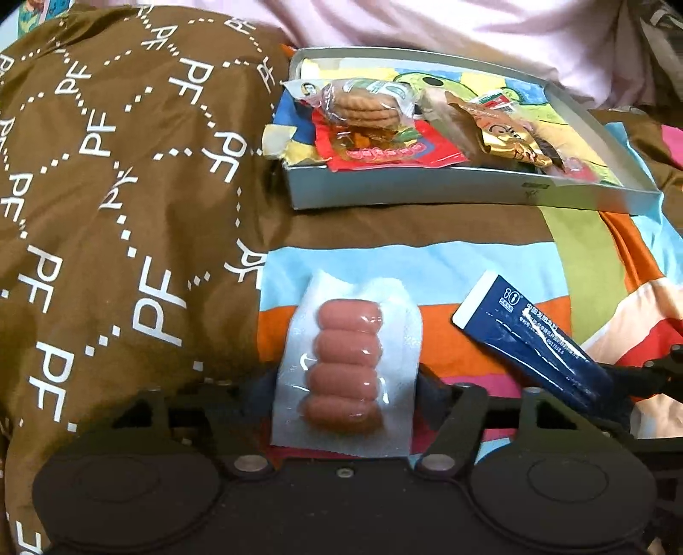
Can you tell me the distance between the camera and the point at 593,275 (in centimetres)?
17.9

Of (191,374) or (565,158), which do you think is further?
(565,158)

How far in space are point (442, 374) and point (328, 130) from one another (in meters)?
0.166

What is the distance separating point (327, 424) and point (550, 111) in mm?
441

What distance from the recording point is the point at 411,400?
0.433 ft

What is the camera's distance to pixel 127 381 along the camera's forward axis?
0.365ft

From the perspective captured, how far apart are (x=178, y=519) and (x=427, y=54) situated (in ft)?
1.441

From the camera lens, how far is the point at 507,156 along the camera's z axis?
163 millimetres

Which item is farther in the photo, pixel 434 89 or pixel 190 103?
pixel 434 89

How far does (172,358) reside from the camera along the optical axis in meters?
0.121

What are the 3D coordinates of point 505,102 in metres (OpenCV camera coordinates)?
(0.163, -0.195, 0.252)

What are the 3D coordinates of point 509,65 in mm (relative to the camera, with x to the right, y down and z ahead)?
(217, -304, 300)

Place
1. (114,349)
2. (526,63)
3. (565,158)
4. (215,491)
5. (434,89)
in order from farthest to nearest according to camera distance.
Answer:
(526,63) > (434,89) > (565,158) > (114,349) > (215,491)

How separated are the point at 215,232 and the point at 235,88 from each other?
10.2cm

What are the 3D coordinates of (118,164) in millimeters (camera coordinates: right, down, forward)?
(-137, -79, 145)

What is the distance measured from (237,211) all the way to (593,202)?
0.270 metres

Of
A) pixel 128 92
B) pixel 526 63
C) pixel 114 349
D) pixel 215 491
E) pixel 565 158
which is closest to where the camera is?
pixel 215 491

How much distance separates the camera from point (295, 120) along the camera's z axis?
0.643ft

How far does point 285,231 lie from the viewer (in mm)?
200

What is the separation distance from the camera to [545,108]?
0.307 meters

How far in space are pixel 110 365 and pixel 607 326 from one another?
0.292 meters

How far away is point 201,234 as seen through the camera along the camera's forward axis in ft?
0.485
